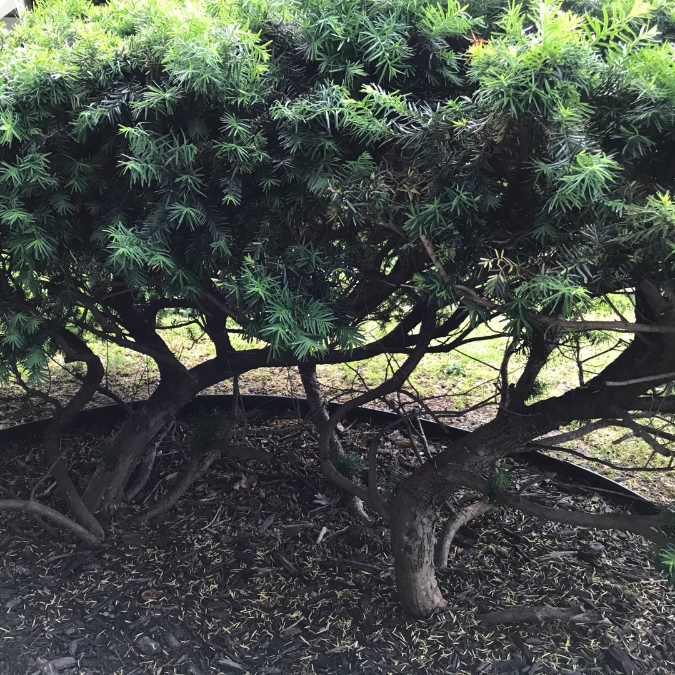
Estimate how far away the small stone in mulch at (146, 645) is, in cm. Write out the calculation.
Edge pixels: (136, 639), (160, 653)
Physical span ≈ 12.7 cm
Span in the image = √((160 − 136)² + (653 − 639)²) = 28 px
Focal length ≈ 550 px
Depth = focal length × physical span / span in the image = 550 × 12.7 / 28 = 249.5 cm
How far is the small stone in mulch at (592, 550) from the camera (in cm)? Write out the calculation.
Edge pixels: (576, 553), (604, 550)
Physical span ≈ 15.6 cm
Span in the image = √((604 − 576)² + (553 − 550)²) = 28 px
Depth = focal length × physical span / span in the image = 550 × 15.6 / 28 = 306.4 cm
